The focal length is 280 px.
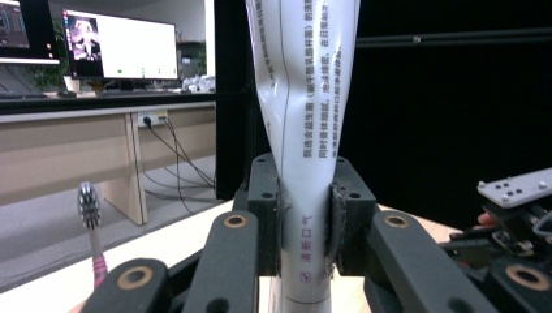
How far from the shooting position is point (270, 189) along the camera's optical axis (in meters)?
0.083

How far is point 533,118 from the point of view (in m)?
0.836

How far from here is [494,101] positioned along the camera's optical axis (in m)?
0.887

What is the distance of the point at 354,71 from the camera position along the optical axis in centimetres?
116.9

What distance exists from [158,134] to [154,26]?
67.6 centimetres

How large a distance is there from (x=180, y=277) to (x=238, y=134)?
57.19 inches

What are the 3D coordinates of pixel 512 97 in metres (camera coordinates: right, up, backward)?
(0.728, 0.181, -0.856)

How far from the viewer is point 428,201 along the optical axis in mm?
1069

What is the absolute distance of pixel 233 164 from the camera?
155.8 cm

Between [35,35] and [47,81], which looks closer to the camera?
[35,35]

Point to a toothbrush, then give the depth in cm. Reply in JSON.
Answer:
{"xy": [89, 208], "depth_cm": 18.1}

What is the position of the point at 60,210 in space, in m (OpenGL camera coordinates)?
(-1.363, -0.347, -1.780)

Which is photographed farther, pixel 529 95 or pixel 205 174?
pixel 205 174

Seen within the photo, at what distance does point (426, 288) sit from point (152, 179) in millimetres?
2199

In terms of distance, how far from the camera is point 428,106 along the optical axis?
1.012 m

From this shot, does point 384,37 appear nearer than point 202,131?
Yes

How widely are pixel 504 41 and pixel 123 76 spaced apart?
5.731 ft

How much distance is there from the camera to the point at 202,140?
1.787 meters
